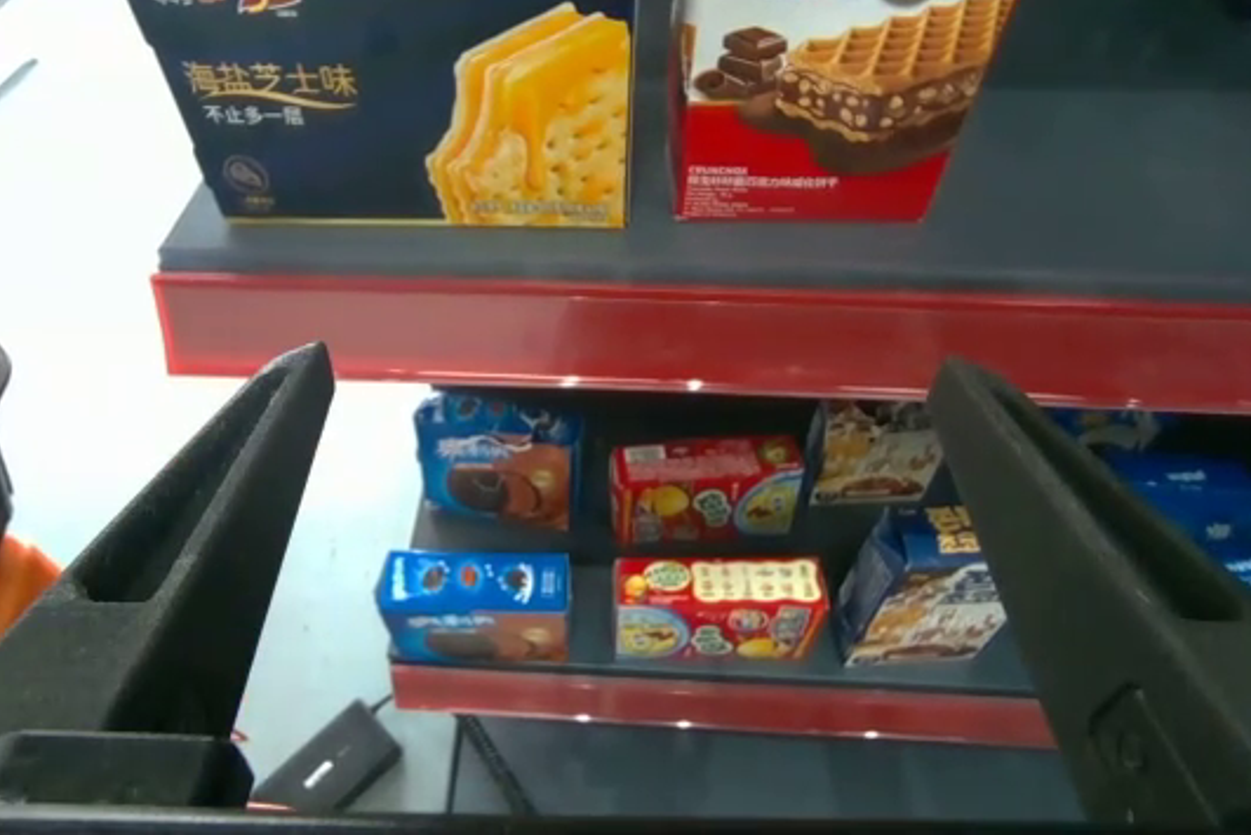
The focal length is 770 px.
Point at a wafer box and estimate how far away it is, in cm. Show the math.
Pixel: (828, 74)
Edges: (673, 104), (972, 104)
Apparent span = 972 - 673 = 299 px
Physical span ≈ 9.6 cm
Distance = focal length * physical span / apparent span = 770 * 9.6 / 299 = 24.7 cm
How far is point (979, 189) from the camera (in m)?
0.292
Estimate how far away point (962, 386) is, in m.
0.115
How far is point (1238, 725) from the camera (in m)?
0.067
